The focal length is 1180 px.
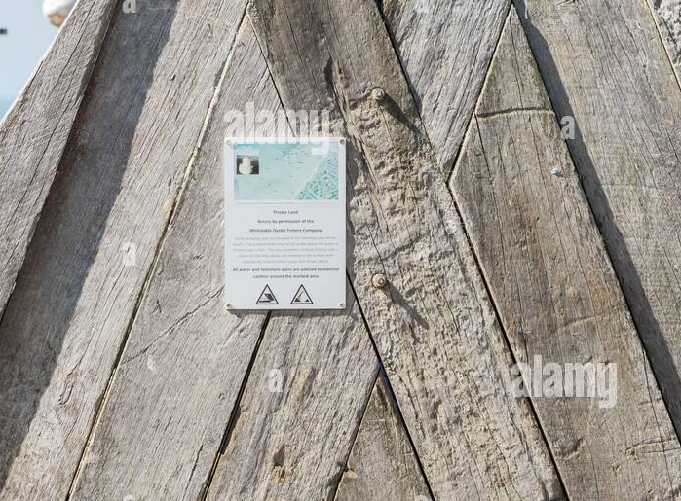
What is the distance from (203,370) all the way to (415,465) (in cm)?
52

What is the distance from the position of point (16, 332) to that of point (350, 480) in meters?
0.83

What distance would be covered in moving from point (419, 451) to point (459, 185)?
606mm

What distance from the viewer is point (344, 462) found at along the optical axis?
2.70 metres

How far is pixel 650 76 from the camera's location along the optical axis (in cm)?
273

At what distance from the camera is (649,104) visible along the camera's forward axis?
273 centimetres

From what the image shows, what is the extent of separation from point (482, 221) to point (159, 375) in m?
0.81

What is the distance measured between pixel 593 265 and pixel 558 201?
163mm

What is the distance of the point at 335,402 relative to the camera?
268cm

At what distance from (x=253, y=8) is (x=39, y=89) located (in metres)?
0.52

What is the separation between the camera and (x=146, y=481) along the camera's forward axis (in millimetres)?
2686

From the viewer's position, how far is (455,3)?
2688mm

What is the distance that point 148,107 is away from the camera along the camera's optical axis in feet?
8.72

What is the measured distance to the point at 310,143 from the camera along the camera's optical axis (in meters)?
2.64

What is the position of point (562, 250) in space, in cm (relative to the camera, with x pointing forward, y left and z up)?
(270, -50, 0)

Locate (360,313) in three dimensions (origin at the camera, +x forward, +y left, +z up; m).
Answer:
(2.68, -0.05, -0.14)

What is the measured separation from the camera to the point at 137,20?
265 centimetres

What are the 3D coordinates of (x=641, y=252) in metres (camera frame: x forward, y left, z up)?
(2.74, -0.69, 0.00)
